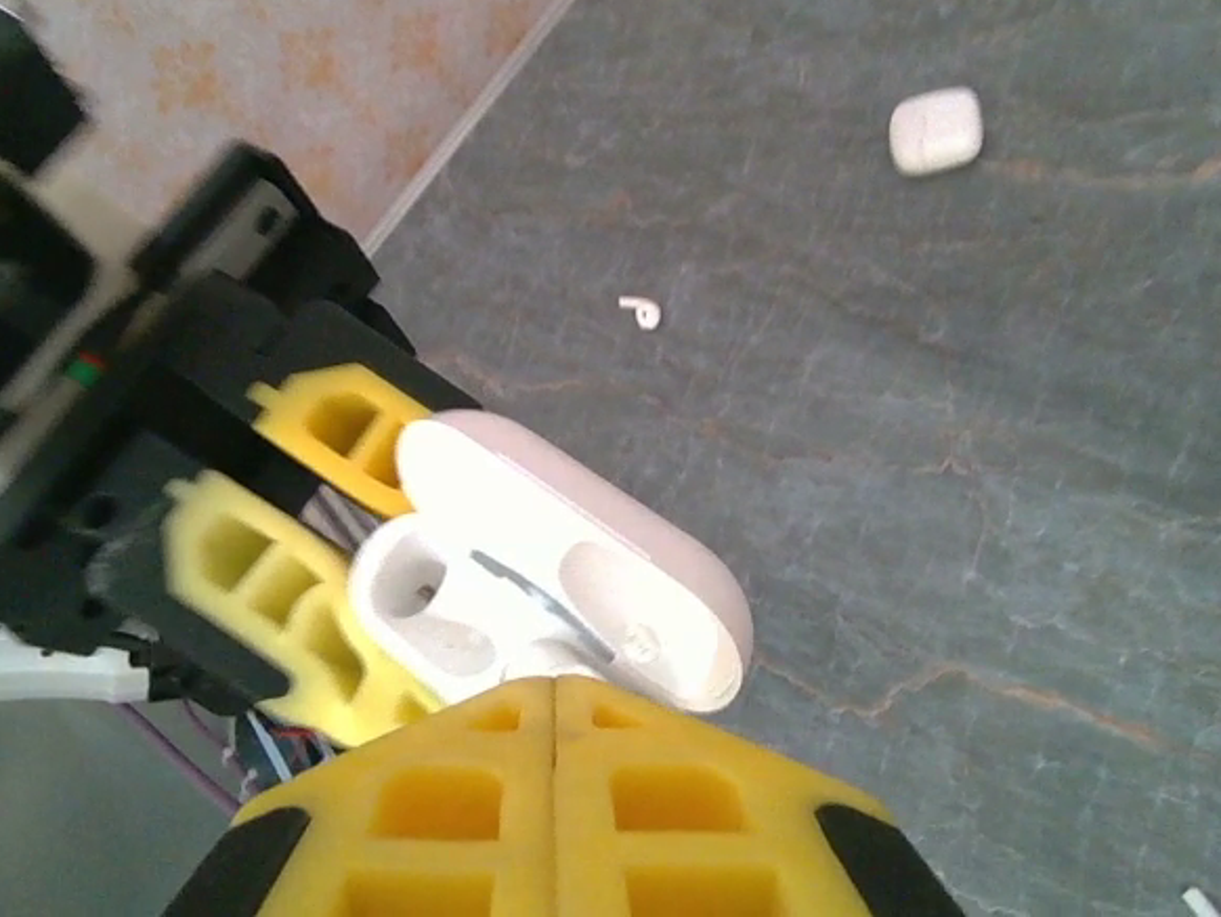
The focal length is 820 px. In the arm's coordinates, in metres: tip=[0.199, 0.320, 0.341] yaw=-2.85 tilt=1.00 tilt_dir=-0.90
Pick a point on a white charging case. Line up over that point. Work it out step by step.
White charging case: pixel (523, 569)
Going straight down, the gripper lands at: (938, 772)
Gap right in the image ≈ -0.015 m
Gap up in the image ≈ 0.022 m
Image right, in the arm's axes = (cos(yaw), sin(yaw)) = (cos(-2.85), sin(-2.85)) = (-0.958, -0.287)
Image up, in the arm's axes = (-sin(yaw), cos(yaw)) = (0.287, -0.958)
Move = gap right × image right + gap up × image up = -0.015 × (-0.958, -0.287) + 0.022 × (0.287, -0.958) = (0.021, -0.017) m
Goal = tip + move = (0.199, 0.320) + (0.021, -0.017) = (0.220, 0.303) m
Length of the move = √(0.021² + (-0.017)²) = 0.027 m
Already lined up (within 0.02 m)? 0.027 ≥ 0.02, so no
